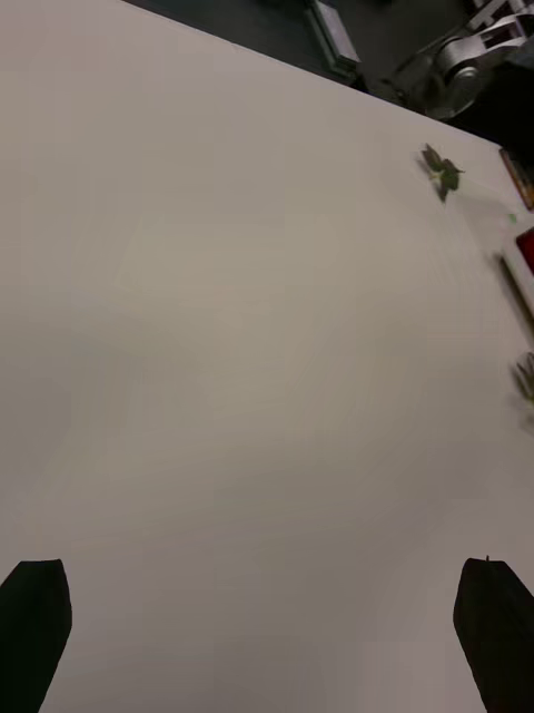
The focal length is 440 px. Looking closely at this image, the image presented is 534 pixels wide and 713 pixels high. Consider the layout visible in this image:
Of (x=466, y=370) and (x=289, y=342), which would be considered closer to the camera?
(x=289, y=342)

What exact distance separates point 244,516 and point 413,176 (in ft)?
1.938

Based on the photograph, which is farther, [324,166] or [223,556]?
[324,166]

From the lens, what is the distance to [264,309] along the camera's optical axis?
375 millimetres

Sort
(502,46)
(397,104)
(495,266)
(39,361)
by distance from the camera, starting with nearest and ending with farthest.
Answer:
(39,361) < (495,266) < (502,46) < (397,104)

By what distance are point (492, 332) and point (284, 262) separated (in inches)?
15.65

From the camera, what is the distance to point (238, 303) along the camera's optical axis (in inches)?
14.17

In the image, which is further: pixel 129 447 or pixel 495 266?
pixel 495 266

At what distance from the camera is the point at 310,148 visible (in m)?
0.515

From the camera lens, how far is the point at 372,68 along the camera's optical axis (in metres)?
2.734

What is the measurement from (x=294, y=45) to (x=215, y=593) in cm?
268.5

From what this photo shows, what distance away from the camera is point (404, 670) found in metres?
0.331

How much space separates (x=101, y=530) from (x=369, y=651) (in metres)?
0.221

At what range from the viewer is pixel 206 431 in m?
0.300

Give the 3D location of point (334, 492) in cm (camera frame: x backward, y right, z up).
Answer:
(-35.1, 5.6, -11.0)

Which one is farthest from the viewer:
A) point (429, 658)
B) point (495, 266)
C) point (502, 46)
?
point (502, 46)

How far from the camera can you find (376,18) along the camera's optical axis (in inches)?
121.85

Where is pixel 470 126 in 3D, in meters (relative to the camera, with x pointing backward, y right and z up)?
(-1.493, 0.709, 0.797)

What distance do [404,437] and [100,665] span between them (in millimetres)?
316

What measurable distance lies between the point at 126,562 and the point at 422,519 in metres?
0.279

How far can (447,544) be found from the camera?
0.415m

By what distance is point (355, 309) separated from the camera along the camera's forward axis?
0.456m

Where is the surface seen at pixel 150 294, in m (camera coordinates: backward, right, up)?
(-0.312, -0.081, 0.044)
